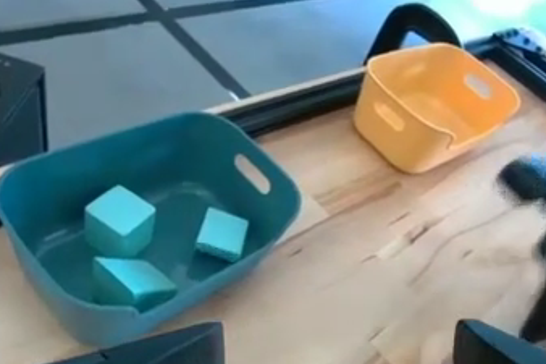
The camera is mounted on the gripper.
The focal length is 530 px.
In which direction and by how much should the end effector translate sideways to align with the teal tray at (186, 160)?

left: 8.2 cm

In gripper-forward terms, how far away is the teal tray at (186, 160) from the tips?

26.0 cm

